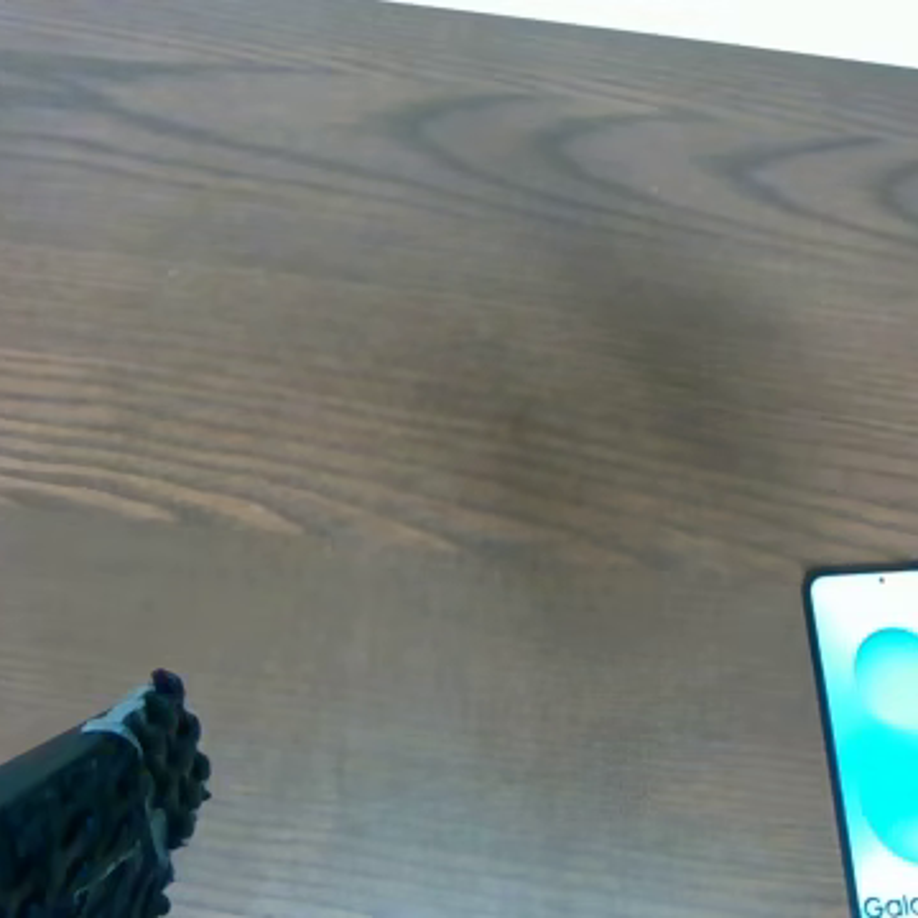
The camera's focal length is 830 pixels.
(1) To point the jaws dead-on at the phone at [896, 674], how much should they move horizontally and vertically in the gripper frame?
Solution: right 14.6 cm; down 18.7 cm
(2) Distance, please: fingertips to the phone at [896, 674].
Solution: 33.1 cm
